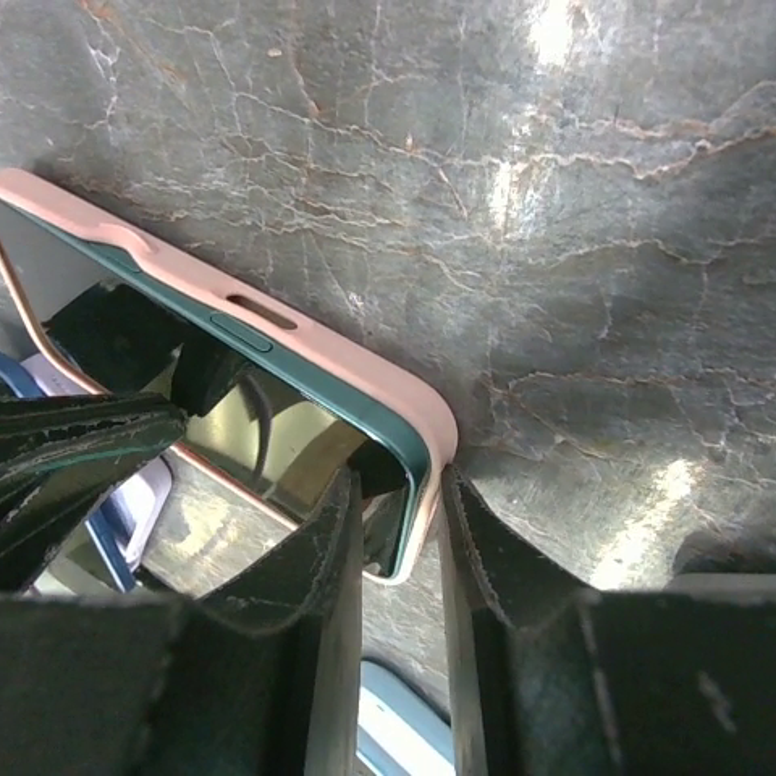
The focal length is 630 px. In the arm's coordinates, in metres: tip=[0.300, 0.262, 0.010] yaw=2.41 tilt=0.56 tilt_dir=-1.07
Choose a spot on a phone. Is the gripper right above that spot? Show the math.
Phone: pixel (285, 400)
Where the gripper would land: (405, 477)
Offset right in the image ≈ -0.030 m
Offset up in the image ≈ 0.014 m
Image right, in the arm's axes = (cos(yaw), sin(yaw)) = (cos(2.41), sin(2.41)) = (-0.744, 0.668)
Image up, in the arm's axes = (-sin(yaw), cos(yaw)) = (-0.668, -0.744)
Move = offset right × image right + offset up × image up = -0.030 × (-0.744, 0.668) + 0.014 × (-0.668, -0.744) = (0.013, -0.030) m
Target = tip + move = (0.300, 0.262) + (0.013, -0.030) = (0.313, 0.232) m
Length of the move = √(0.013² + (-0.030)²) = 0.033 m
Lined up (within 0.02 m)? 0.033 ≥ 0.02, so no
